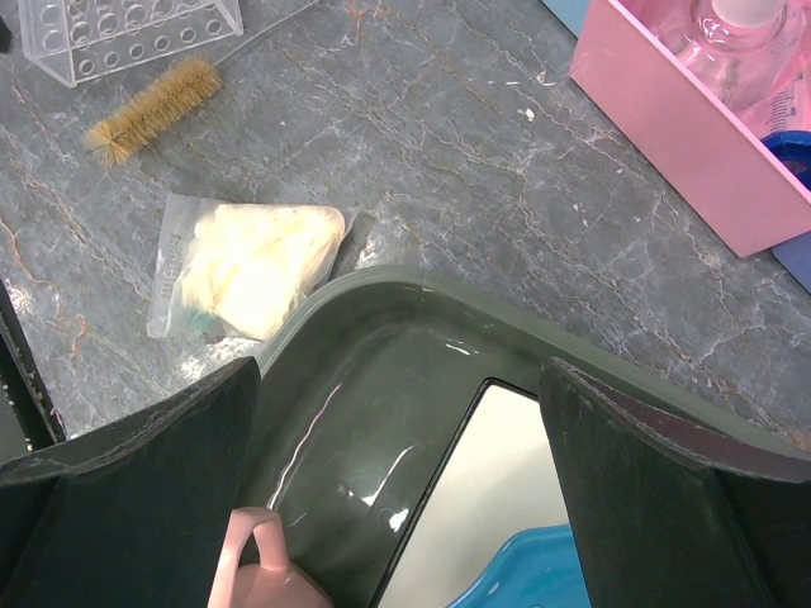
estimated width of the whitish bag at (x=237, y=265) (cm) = 10.3
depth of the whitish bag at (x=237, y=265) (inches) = 11.2
